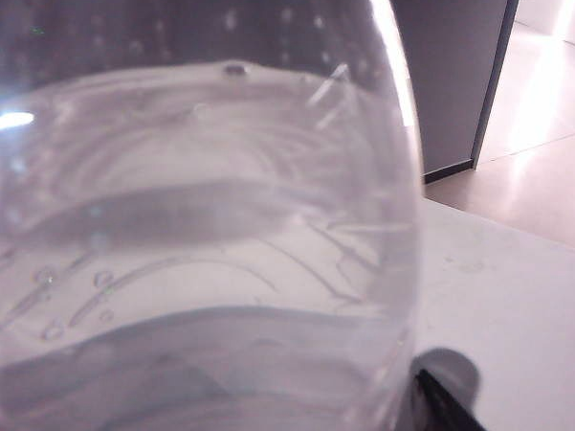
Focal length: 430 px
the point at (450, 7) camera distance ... 63 inches
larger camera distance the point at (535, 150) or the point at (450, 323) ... the point at (535, 150)
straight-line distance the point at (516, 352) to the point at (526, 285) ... 3 inches
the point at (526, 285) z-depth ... 12 inches
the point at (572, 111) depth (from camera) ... 111 inches
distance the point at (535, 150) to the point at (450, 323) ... 101 inches
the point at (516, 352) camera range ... 10 inches
